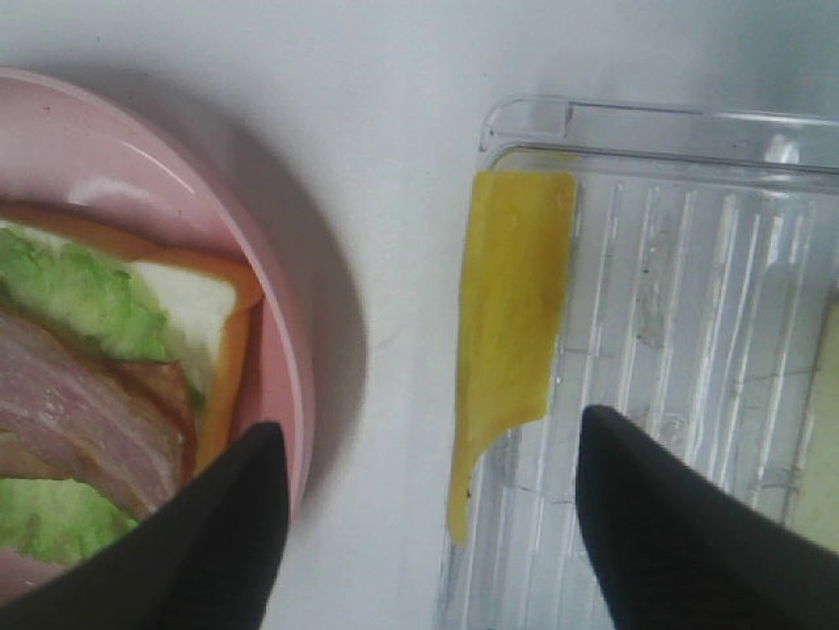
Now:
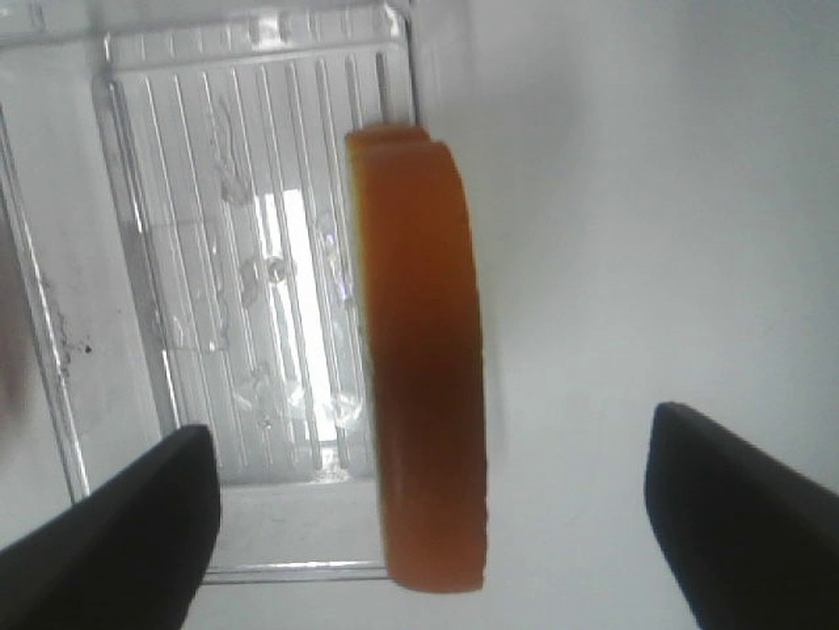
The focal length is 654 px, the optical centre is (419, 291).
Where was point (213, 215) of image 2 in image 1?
[612, 352]
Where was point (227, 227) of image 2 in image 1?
[625, 368]
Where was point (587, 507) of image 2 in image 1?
out of view
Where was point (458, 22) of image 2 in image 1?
out of view
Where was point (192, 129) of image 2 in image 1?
[618, 250]
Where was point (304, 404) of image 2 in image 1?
hidden
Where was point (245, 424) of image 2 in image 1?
[575, 591]
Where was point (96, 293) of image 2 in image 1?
[440, 406]
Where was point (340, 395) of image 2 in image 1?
hidden
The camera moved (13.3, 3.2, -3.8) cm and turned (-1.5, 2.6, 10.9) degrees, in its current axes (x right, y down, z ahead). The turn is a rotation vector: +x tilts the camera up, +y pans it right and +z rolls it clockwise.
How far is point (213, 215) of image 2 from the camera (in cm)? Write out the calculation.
In image 1: (612, 352)
Lens distortion: small
Without the rotation = (612, 352) rotated by (1.5, -2.6, -10.9) degrees = (586, 300)
Parallax in x = 586 - 213 = 373 px
Pixels from centre = 586 - 419 = 167 px
Depth = (focal length * move right - pixels from centre * move ahead) / parallax = (654 * 13.3 - 167 * (-3.8)) / 373 = (8698.2 - (-634.6)) / 373 = 9332.8 / 373 = 25.0 cm
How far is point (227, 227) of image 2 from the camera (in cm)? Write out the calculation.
In image 1: (625, 368)
Lens distortion: small
Without the rotation = (625, 368) rotated by (1.5, -2.6, -10.9) degrees = (602, 313)
Parallax in x = 602 - 227 = 375 px
Pixels from centre = 602 - 419 = 183 px
Depth = (focal length * move right - pixels from centre * move ahead) / parallax = (654 * 13.3 - 183 * (-3.8)) / 375 = (8698.2 - (-695.4)) / 375 = 9393.6 / 375 = 25.0 cm
